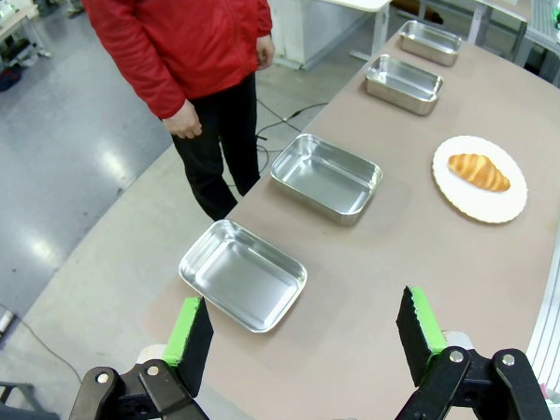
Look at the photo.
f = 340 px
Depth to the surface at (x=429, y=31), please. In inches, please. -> 34.8 in
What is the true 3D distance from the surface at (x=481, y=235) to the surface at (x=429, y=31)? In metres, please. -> 0.687 m
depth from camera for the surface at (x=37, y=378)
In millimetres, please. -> 1282 mm
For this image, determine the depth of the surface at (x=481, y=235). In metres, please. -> 0.564 m
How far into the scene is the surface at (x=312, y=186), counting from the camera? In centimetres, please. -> 63.9 cm
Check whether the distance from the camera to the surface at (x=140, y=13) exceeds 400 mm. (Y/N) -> Y
